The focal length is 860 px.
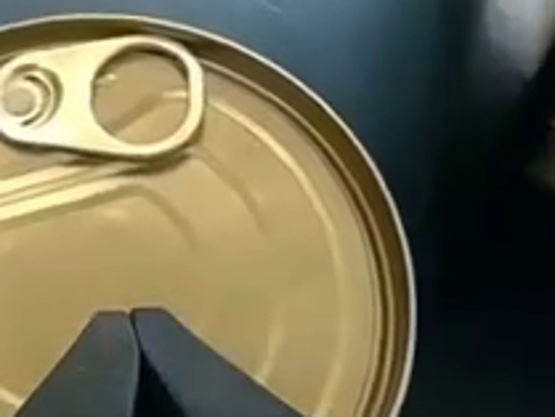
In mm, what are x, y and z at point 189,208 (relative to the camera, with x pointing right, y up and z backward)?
(-12, 0, -119)

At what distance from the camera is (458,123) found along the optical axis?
0.470 feet

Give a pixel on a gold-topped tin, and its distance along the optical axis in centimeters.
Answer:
(88, 266), 11.4 centimeters

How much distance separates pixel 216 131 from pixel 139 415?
0.166 ft

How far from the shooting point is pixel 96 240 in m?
0.115

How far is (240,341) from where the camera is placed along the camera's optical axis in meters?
0.118

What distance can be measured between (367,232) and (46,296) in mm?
46

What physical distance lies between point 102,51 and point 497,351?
7.2 centimetres

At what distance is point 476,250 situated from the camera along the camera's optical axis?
0.140m

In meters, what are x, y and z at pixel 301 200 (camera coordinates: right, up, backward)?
(0.003, 0.001, -0.125)

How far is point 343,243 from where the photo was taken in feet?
0.414

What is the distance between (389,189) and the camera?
0.141 meters

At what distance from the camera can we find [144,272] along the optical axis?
115 millimetres

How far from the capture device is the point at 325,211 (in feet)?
0.414

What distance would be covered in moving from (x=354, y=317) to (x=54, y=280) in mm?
41
